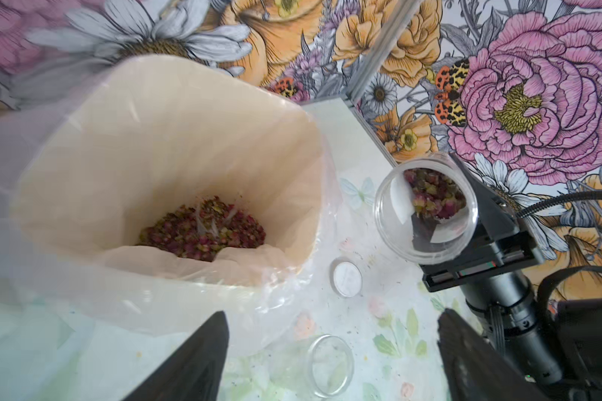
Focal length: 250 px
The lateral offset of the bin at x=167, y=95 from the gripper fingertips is 18.3 cm left.
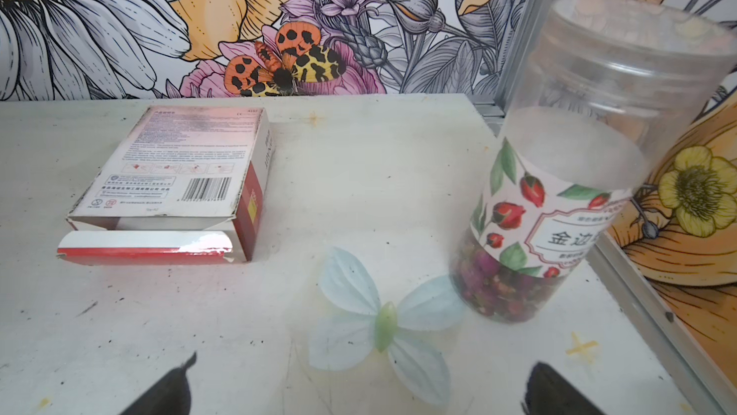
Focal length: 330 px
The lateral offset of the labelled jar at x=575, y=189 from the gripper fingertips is 9.5 cm right.
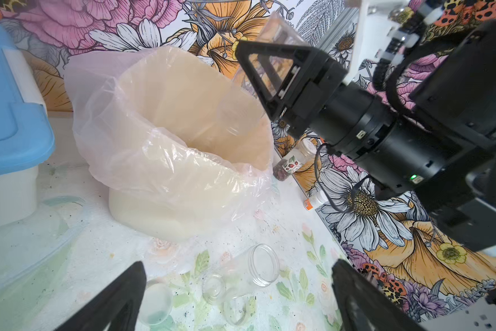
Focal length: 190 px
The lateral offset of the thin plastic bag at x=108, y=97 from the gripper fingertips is 13.0 cm left.
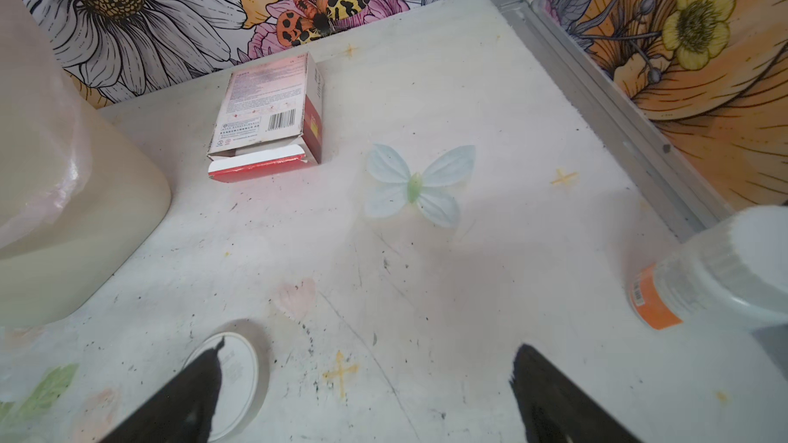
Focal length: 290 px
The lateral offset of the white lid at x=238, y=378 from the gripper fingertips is 9.1 cm left.
